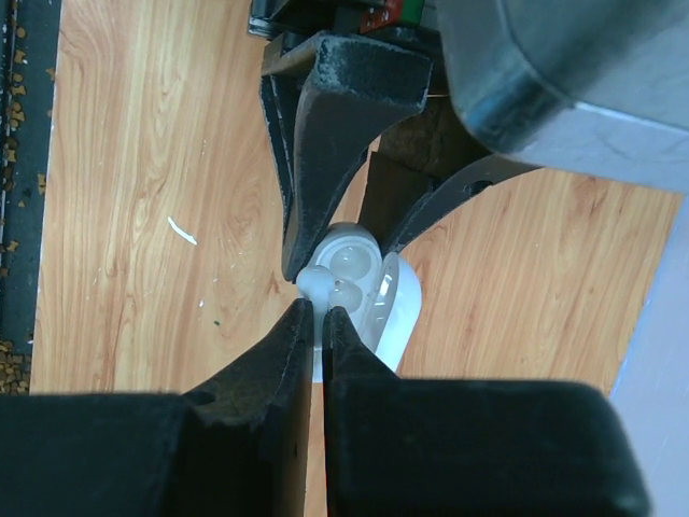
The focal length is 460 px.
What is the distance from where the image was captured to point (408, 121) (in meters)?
0.159

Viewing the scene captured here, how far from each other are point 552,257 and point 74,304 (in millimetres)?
512

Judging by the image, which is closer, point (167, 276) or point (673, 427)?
point (167, 276)

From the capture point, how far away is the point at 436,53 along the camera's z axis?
0.289ft

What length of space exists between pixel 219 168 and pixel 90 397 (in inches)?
15.68

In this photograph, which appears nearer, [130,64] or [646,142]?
[646,142]

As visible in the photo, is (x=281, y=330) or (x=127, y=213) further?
(x=127, y=213)

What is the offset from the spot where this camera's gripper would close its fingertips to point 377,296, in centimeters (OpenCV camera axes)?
(2.0, -0.4, 1.3)

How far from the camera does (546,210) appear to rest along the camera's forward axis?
0.533 m

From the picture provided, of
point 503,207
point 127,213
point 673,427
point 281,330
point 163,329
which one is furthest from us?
point 673,427

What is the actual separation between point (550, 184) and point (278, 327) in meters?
0.487

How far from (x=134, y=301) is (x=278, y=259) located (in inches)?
5.40

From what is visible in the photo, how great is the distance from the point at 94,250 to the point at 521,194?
43.6 centimetres

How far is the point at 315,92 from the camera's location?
88 mm

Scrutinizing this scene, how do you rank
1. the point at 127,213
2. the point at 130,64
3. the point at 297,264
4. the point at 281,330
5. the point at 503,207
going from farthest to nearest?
1. the point at 503,207
2. the point at 127,213
3. the point at 130,64
4. the point at 297,264
5. the point at 281,330

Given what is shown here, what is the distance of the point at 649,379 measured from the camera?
60.7cm

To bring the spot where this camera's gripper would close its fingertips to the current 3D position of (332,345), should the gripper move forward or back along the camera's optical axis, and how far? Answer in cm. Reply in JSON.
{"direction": "back", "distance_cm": 4.3}

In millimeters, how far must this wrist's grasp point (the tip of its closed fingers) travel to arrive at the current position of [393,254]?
32

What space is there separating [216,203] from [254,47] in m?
0.138

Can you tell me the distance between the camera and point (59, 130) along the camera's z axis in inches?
14.35

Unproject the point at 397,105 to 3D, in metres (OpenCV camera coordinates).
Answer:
(0.010, -0.030, 0.090)

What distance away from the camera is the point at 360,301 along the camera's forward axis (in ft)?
0.530

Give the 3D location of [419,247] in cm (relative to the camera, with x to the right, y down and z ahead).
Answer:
(7.9, -1.2, 49.4)

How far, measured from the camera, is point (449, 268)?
1.684 feet

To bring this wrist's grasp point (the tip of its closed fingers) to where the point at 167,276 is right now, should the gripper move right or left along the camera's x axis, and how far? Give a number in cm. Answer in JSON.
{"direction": "left", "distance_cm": 15.5}

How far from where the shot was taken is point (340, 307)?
0.485 ft

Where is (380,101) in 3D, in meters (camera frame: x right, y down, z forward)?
(0.007, -0.030, 0.089)
